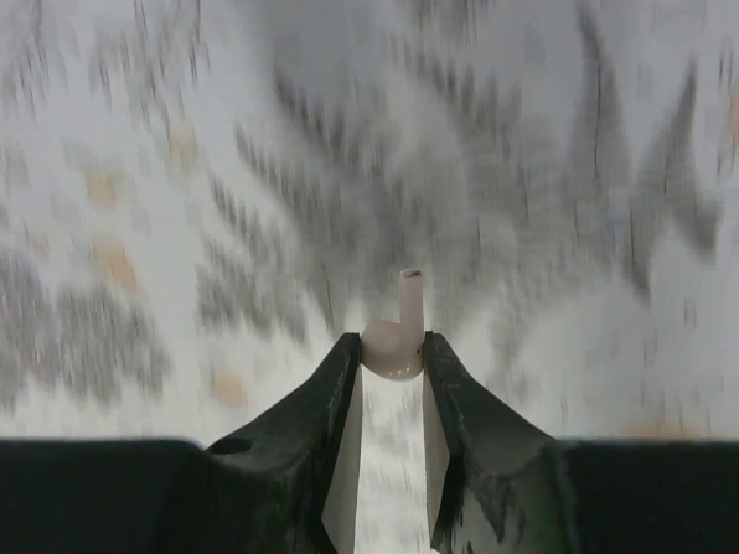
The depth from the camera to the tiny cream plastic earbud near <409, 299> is 13.7 cm.
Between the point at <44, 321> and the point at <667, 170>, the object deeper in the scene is the point at <44, 321>.
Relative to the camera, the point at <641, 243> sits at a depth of 13.6 cm.
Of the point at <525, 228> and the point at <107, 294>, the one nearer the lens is the point at <525, 228>.
